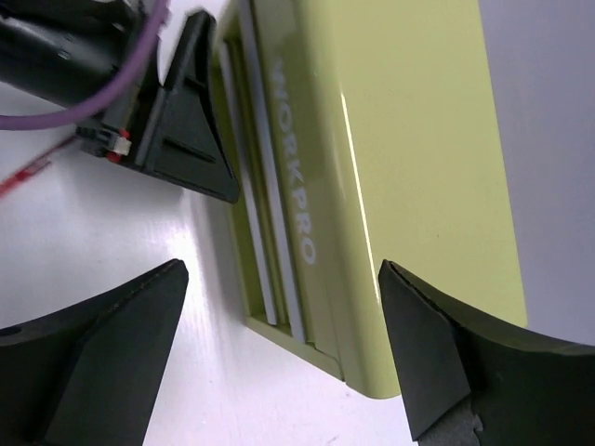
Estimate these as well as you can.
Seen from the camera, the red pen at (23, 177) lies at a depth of 0.29 metres.
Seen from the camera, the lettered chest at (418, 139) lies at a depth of 0.21 metres.
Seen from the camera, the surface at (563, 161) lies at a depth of 0.50 metres.
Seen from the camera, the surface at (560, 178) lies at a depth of 0.49 metres.
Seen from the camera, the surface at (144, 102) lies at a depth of 0.20 metres.
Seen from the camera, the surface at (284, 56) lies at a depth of 0.22 metres.
